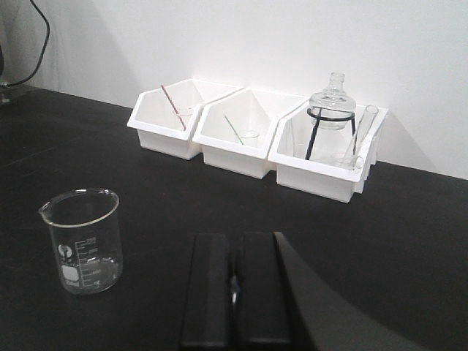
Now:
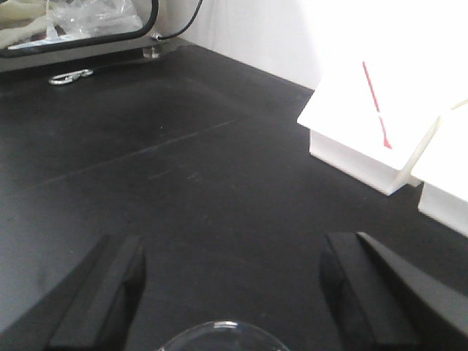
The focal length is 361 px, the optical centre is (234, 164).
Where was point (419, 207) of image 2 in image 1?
[204, 161]
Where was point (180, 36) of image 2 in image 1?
[27, 83]
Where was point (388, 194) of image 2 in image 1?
[188, 159]
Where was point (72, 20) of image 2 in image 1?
out of view
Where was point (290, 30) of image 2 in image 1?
[119, 70]
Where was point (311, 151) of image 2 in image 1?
[141, 145]
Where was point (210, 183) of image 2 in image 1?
[70, 172]
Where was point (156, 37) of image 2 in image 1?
[5, 85]
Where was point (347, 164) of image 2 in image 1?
[163, 146]
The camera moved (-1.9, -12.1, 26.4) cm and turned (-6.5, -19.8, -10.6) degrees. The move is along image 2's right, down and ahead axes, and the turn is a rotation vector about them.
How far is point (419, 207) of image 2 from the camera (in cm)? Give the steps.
Same point in image 1: (204, 161)
Lens distortion: small
Corrected for the turn = (204, 161) rotated by (6.5, 19.8, 10.6) degrees = (336, 125)
Parallax in x = 336 - 419 = -83 px
Pixels from centre = 336 - 234 = 102 px
Depth = (focal length · move right - pixels from centre · move ahead) / parallax = (361 · (-1.9) - 102 · 26.4) / (-83) = (-685.9 - 2692.8) / (-83) = -3378.7 / (-83) = 40.7 cm
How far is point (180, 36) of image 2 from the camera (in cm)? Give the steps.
Same point in image 1: (27, 83)
Lens distortion: small
Corrected for the turn = (27, 83) rotated by (6.5, 19.8, 10.6) degrees = (185, 27)
Parallax in y = 27 - 36 = -9 px, too small to triangulate
Depth by eye ≈ 105.3 cm
